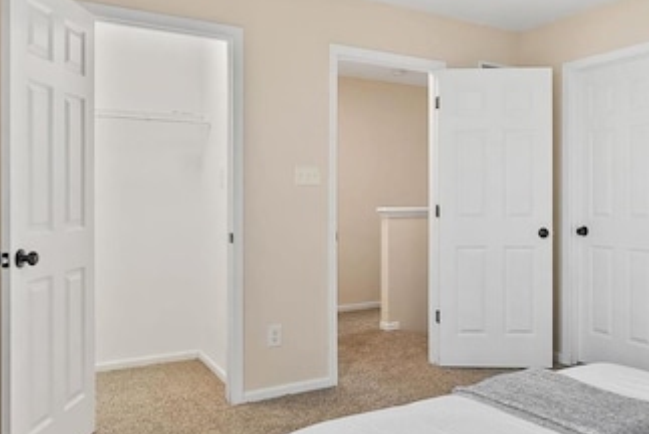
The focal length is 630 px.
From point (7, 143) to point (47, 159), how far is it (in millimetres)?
305

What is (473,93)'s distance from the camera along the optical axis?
4.16 m

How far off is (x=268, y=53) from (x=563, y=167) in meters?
2.11

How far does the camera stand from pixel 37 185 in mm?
2717

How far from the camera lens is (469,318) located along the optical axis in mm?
4179

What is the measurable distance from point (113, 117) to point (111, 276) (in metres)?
1.05

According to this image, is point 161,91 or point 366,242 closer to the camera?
point 161,91

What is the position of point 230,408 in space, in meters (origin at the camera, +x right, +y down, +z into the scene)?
(-0.48, 1.02, 3.51)

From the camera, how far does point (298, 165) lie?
3.74 meters

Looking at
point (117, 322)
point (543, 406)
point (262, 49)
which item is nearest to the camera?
point (543, 406)

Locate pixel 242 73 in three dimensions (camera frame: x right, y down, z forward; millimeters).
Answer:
(-434, -797, 3559)

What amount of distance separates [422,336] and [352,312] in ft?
4.43

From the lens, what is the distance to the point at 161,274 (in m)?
4.59

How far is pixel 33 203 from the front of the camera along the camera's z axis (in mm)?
2688

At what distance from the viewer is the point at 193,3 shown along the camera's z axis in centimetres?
345

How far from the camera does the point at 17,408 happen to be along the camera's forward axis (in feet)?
8.37

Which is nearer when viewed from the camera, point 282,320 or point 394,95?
point 282,320

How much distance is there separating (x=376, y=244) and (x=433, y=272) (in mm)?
2298

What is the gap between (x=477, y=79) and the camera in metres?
4.14

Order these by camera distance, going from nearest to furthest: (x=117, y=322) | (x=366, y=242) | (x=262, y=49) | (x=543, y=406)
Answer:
1. (x=543, y=406)
2. (x=262, y=49)
3. (x=117, y=322)
4. (x=366, y=242)

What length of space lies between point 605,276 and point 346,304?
119 inches

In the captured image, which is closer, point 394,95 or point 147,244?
point 147,244

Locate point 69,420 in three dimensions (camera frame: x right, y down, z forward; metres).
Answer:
(-1.09, 0.89, 2.99)
